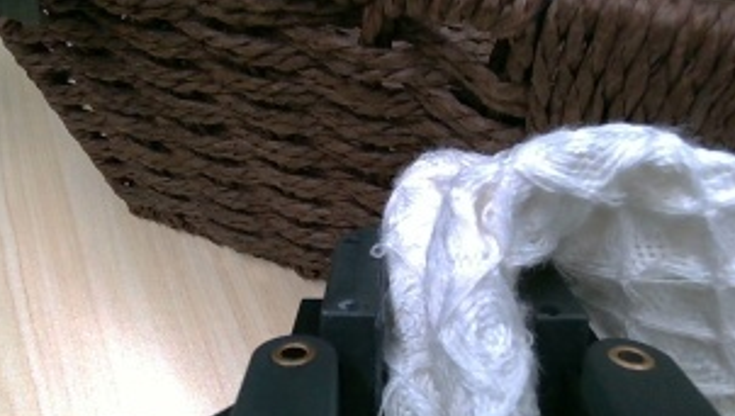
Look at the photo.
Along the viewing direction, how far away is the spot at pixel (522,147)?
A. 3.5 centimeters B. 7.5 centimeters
B
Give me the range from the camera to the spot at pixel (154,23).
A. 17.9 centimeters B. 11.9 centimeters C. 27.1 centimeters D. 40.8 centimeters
B
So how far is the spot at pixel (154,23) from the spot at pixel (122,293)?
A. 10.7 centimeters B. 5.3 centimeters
A
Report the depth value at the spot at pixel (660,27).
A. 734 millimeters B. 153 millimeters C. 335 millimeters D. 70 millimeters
D
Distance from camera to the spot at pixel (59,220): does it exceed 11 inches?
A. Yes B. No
B
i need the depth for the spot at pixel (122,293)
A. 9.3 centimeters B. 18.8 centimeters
B
